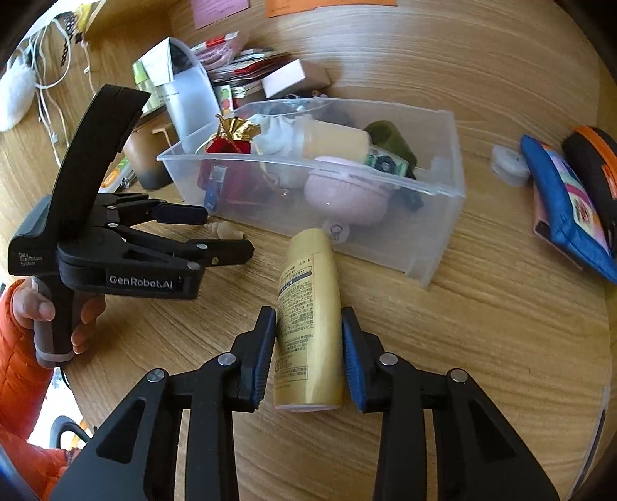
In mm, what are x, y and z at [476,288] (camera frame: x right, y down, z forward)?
(124, 22, 138)

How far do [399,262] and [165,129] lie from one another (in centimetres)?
29.9

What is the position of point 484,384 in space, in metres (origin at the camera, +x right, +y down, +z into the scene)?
(0.107, 0.076, 0.096)

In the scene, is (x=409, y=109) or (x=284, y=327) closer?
(x=284, y=327)

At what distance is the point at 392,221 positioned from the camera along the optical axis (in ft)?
0.408

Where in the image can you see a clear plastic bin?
(444, 193)

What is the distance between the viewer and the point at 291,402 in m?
0.085

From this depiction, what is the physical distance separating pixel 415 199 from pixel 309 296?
0.228ft

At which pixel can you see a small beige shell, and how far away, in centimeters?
(226, 231), 19.4 centimeters

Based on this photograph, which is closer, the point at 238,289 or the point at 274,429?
the point at 274,429

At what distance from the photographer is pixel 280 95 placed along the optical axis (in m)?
0.290

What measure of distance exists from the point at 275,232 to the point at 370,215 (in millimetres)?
90

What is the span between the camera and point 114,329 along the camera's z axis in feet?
0.503

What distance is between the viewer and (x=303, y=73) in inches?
9.57

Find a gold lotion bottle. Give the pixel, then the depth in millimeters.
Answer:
(309, 320), 101 millimeters

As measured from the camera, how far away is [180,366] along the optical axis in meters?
0.132

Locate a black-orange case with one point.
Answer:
[594,162]

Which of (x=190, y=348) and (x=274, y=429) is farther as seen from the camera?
(x=190, y=348)

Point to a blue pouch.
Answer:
[567, 200]

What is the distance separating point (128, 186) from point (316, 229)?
0.399m

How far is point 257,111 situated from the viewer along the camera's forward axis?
0.277 metres

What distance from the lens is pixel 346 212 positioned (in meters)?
0.138
